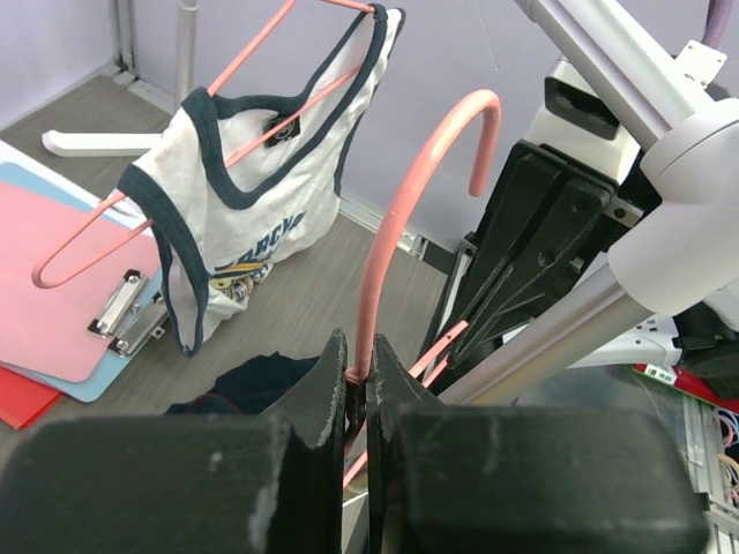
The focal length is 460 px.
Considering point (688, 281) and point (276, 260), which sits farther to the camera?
point (276, 260)

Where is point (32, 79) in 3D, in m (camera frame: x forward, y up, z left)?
(0.685, 0.306, 0.516)

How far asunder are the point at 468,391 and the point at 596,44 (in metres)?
0.138

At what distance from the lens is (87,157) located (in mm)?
681

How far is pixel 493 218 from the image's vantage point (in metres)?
0.264

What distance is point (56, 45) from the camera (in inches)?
27.33

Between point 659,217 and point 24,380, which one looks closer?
point 659,217

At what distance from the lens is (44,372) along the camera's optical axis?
0.492 metres

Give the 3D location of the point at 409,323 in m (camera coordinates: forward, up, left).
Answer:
(0.739, -0.072, -0.063)

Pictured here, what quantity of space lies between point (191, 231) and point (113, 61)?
704 mm

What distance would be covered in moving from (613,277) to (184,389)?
541 millimetres

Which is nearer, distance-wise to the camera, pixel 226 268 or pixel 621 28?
pixel 621 28

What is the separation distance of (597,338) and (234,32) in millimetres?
782

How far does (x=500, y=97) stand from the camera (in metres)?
0.662

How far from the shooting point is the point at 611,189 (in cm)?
24.6

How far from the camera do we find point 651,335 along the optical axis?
1.734 ft

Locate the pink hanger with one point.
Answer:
(396, 232)

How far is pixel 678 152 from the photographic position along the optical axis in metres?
0.109
